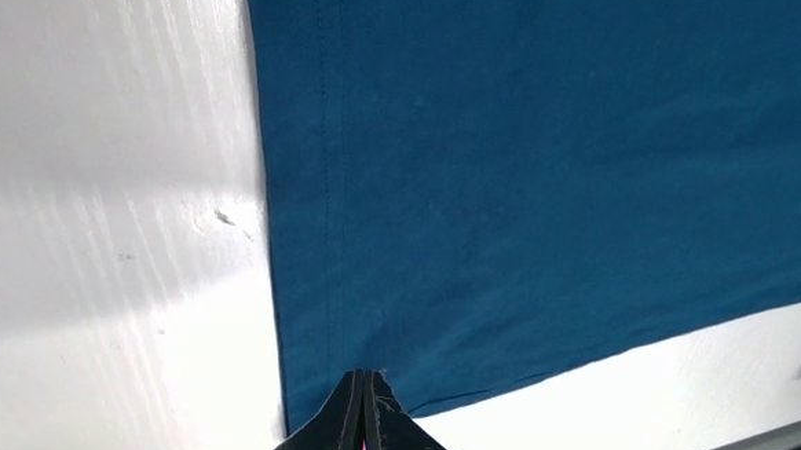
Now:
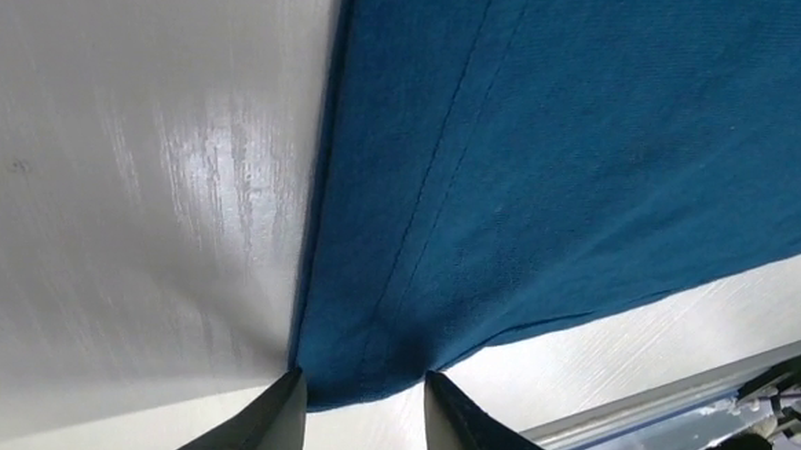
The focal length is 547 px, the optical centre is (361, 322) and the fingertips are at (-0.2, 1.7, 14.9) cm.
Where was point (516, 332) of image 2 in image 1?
[436, 404]
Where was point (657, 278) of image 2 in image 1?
[525, 364]
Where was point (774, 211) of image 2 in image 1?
[595, 314]
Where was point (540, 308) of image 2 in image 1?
[445, 386]
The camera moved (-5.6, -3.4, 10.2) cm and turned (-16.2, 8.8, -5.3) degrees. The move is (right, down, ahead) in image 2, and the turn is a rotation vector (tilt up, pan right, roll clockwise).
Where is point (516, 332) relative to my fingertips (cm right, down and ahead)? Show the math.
Same point in image 1: (436, 404)
Lens distortion: small
With the camera's turn undone = (436, 404) rotated by (16.2, -8.8, 5.3) degrees = (350, 251)
Disparity in x = 350 - 516 = -166 px
Pixels from centre = 350 - 361 = -11 px
Depth = (focal length * move right - pixels from centre * move ahead) / disparity = (547 * (-5.6) - (-11) * 10.2) / (-166) = (-3063.2 - (-112.2)) / (-166) = -2951 / (-166) = 17.8 cm
Right of the camera = (x - centre x) * depth / focal length = (516 - 361) * 17.8 / 547 = 5.0 cm
Down from the camera = (y - centre y) * depth / focal length = (332 - 322) * 17.8 / 547 = 0.3 cm
From the fingertips = (right, down, depth) - fingertips = (5.0, 0.3, 17.8) - (-0.2, 1.7, 14.9) = (5.2, -1.4, 2.9) cm
Between the fingers? no
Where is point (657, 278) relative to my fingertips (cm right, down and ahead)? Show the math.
Same point in image 1: (525, 364)
Lens distortion: small
With the camera's turn undone = (525, 364) rotated by (16.2, -8.8, 5.3) degrees = (441, 220)
Disparity in x = 441 - 657 = -216 px
Pixels from centre = 441 - 361 = 80 px
Depth = (focal length * move right - pixels from centre * move ahead) / disparity = (547 * (-5.6) - 80 * 10.2) / (-216) = (-3063.2 - 816) / (-216) = -3879.2 / (-216) = 18.0 cm
Right of the camera ≈ 9.9 cm
Down from the camera ≈ -1.5 cm
From the fingertips = (right, down, depth) - fingertips = (9.9, -1.5, 18.0) - (-0.2, 1.7, 14.9) = (10.1, -3.2, 3.1) cm
Between the fingers? no
